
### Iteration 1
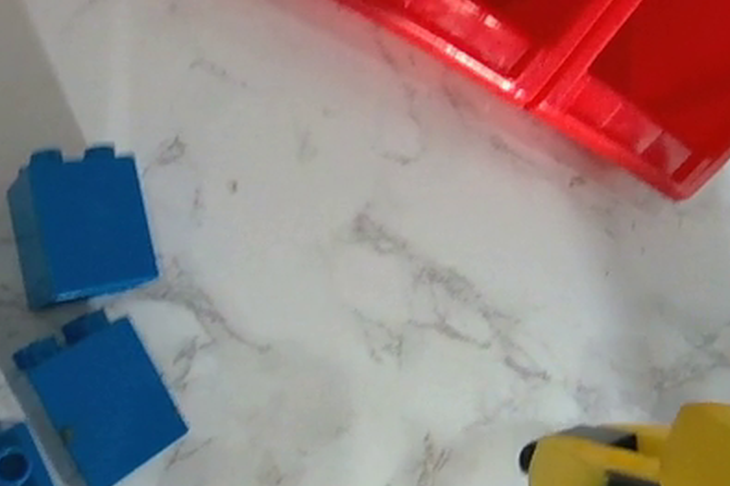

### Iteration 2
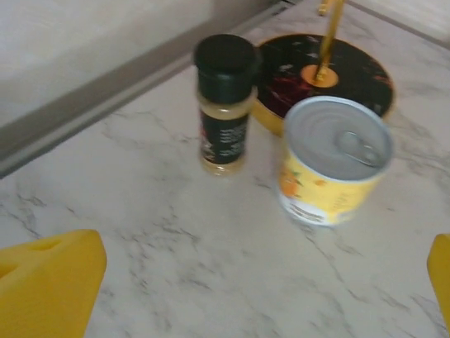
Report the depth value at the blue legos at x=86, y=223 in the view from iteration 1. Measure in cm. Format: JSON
{"result_cm": 20.4}
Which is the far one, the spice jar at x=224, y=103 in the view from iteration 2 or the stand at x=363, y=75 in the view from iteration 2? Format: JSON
{"result": "stand"}
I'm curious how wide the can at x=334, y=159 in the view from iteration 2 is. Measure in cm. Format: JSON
{"result_cm": 6.7}
